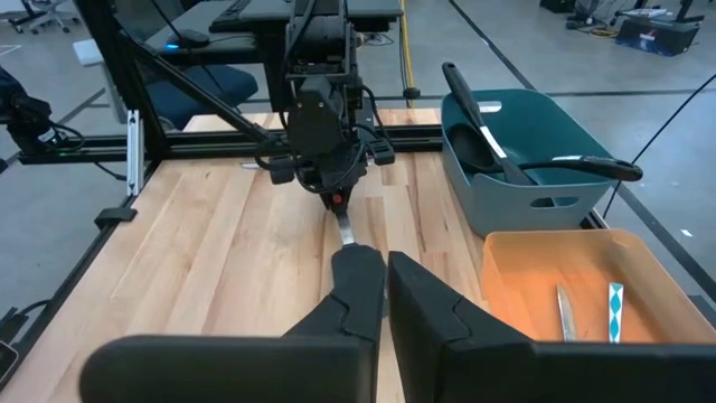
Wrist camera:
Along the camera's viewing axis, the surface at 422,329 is 67 millimetres out.
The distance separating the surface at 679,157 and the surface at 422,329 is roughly 2838 millimetres.
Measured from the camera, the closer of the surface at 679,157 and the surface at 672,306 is the surface at 672,306.
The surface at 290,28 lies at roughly 421 millimetres from the camera.
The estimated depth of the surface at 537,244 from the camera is 452 millimetres.
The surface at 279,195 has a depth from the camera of 620 millimetres.
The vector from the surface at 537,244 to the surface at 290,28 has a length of 398 millimetres.
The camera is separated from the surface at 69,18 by 4497 millimetres.
